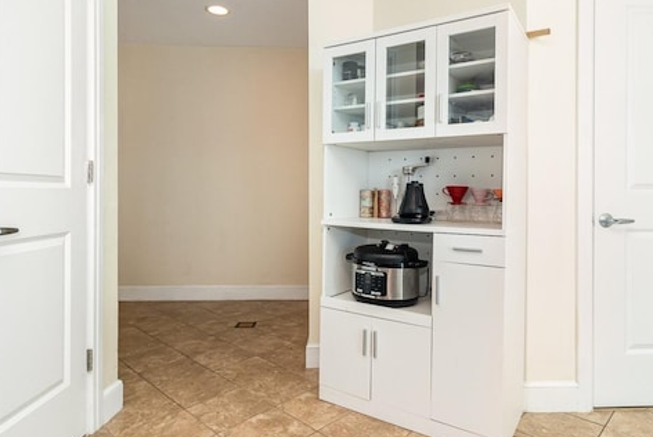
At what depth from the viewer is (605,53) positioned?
179 centimetres

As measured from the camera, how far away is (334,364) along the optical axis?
2.06 m

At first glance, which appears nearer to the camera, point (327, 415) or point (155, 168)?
point (327, 415)

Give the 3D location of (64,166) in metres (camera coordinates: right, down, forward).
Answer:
(-1.05, -0.22, 1.72)

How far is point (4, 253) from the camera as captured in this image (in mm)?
1474

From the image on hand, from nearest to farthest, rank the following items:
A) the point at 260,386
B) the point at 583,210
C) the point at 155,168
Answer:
the point at 583,210 < the point at 260,386 < the point at 155,168

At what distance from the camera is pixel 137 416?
6.67 feet

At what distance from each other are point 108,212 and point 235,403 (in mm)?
1132

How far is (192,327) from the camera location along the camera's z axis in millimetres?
3361

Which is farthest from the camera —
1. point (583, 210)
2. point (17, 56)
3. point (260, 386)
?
point (260, 386)

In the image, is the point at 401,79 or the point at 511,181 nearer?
the point at 511,181

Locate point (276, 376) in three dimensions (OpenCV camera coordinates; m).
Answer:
(-0.28, 0.92, 2.41)

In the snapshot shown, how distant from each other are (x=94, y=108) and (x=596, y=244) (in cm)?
243

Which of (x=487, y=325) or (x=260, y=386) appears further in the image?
(x=260, y=386)

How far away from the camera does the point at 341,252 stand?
220 cm

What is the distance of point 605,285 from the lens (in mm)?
1850

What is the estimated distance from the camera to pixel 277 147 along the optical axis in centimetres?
407

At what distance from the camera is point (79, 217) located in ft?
5.95

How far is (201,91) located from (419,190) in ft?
9.67

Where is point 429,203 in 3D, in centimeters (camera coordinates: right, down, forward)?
(59, -8, 218)

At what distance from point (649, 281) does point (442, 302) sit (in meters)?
1.12

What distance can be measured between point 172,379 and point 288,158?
230 centimetres

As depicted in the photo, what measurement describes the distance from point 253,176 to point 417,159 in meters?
2.27
